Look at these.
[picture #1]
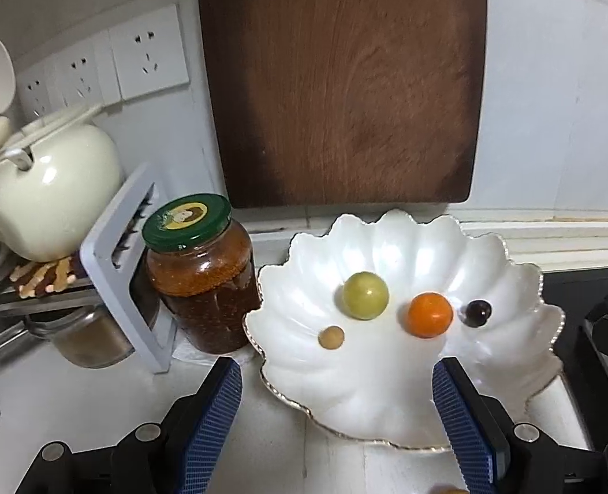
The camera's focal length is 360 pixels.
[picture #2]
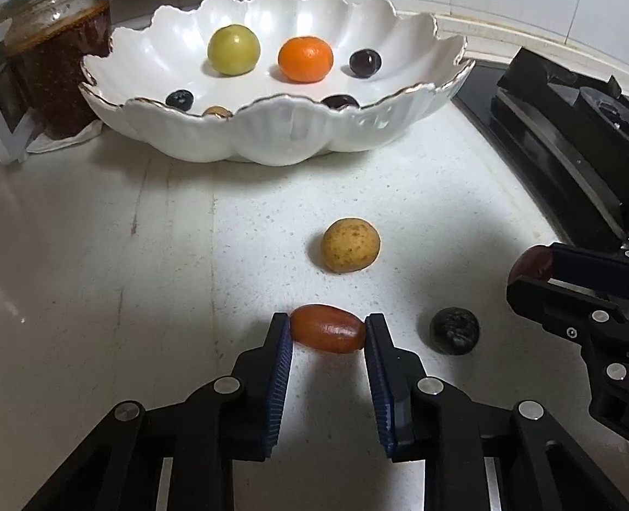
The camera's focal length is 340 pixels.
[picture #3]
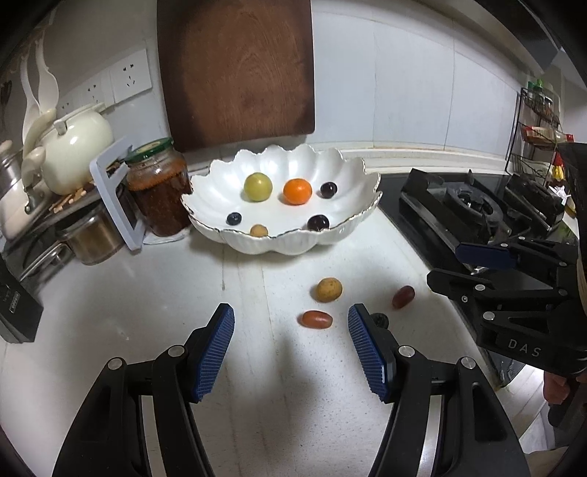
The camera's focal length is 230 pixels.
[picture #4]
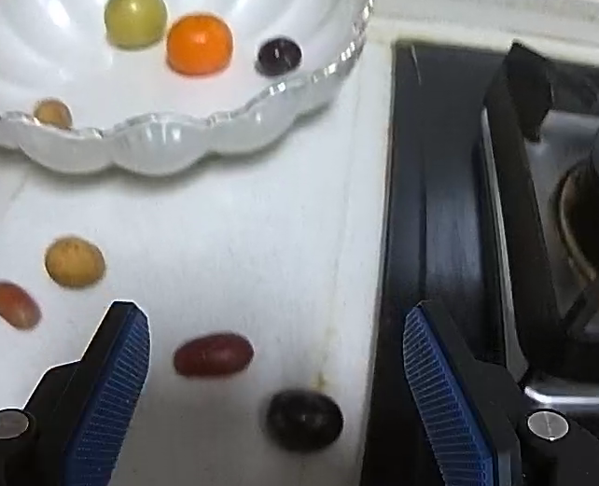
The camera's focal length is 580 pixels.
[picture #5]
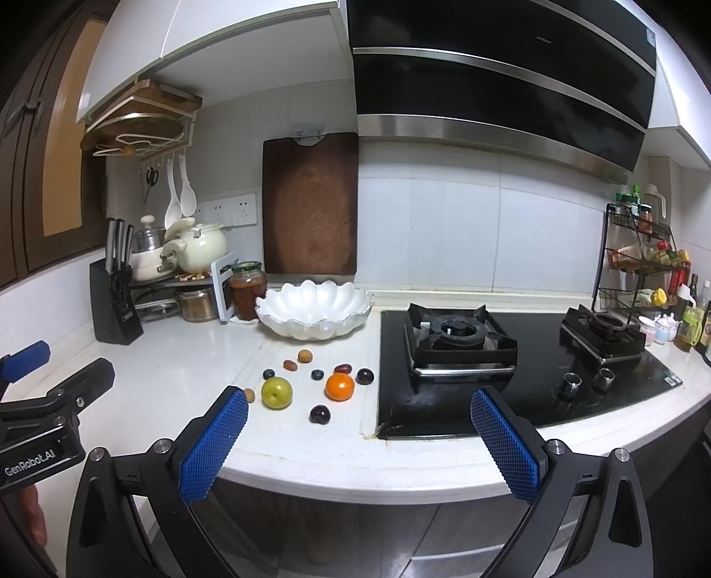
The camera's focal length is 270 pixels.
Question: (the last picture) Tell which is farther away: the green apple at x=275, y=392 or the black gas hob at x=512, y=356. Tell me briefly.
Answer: The farther one is the black gas hob.

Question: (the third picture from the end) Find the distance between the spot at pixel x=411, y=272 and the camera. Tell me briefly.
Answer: It's roughly 9.9 inches from the lens.

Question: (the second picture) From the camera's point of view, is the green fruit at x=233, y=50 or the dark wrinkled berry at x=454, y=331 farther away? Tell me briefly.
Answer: That would be the green fruit.

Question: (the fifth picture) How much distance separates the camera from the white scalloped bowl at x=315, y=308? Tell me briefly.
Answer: 29.2 inches or so.

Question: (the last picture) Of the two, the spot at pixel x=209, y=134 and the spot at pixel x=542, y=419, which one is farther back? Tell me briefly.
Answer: The spot at pixel x=209, y=134, by depth.

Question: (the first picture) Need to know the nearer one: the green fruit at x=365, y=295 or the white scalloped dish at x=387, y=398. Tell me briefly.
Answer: the white scalloped dish

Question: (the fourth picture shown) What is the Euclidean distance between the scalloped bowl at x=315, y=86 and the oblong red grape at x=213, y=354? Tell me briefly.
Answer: I get 5.5 inches.

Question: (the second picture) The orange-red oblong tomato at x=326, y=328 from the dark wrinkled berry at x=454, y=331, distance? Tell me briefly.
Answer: About 2.1 inches, straight-line.

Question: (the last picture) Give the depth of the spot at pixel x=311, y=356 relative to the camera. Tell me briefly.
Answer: Roughly 20.1 inches from the viewpoint.

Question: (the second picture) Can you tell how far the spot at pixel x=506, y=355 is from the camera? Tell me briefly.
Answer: The spot at pixel x=506, y=355 sits about 5.3 inches away.

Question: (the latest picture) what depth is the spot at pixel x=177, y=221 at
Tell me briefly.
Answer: Maybe 23.3 inches.

